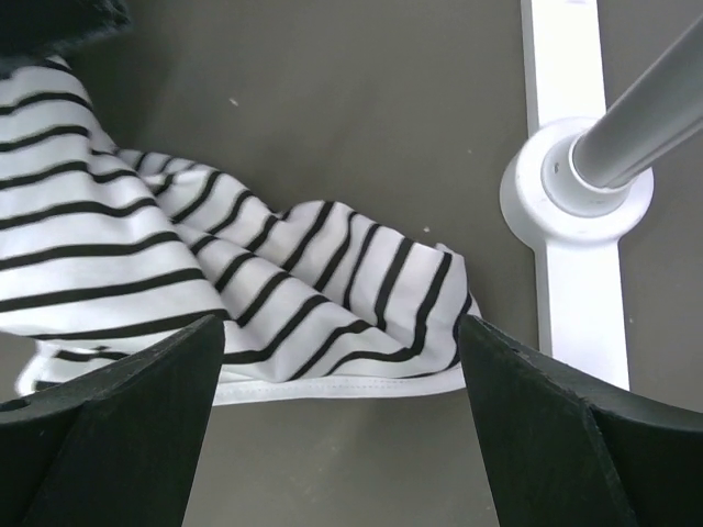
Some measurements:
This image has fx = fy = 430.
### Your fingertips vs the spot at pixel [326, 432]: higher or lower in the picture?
Higher

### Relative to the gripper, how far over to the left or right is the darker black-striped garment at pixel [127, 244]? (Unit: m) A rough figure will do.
Left: 0.09 meters

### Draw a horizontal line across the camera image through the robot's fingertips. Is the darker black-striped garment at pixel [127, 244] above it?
Yes

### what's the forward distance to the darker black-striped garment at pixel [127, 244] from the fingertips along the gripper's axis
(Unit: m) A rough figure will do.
0.05 meters

